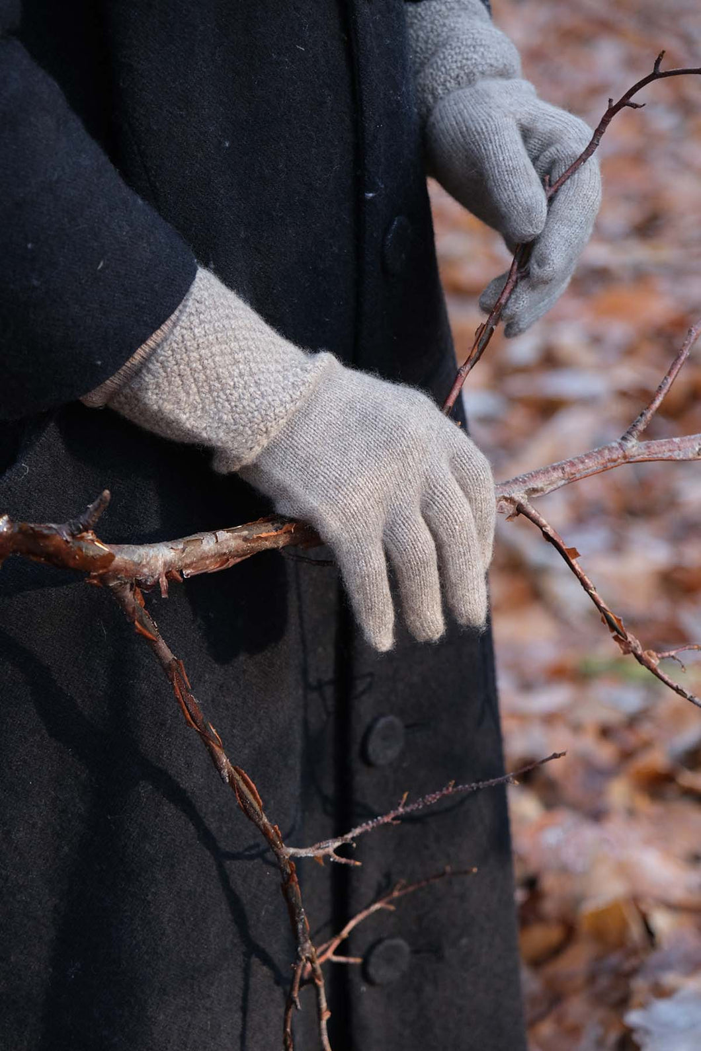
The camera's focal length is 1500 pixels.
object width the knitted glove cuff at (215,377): 4 inches
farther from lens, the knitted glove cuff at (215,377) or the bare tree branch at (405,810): the bare tree branch
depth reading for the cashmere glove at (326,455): 28 inches
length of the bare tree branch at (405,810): 6 inches
